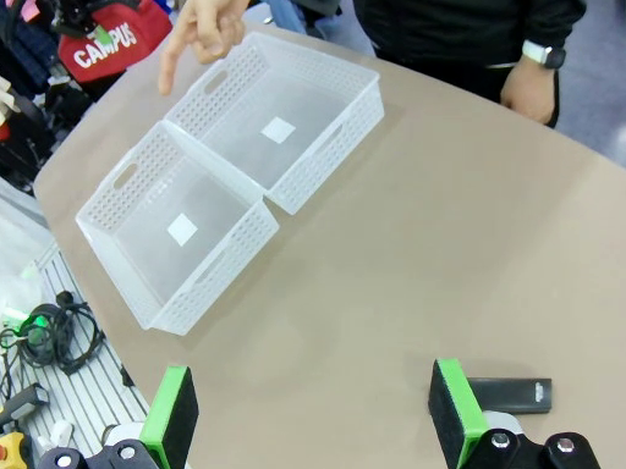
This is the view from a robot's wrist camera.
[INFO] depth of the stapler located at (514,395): 35.0 centimetres
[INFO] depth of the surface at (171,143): 69.9 centimetres
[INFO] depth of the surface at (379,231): 51.9 centimetres
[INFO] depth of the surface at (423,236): 49.3 centimetres
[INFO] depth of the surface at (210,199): 64.7 centimetres
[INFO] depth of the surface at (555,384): 36.6 centimetres
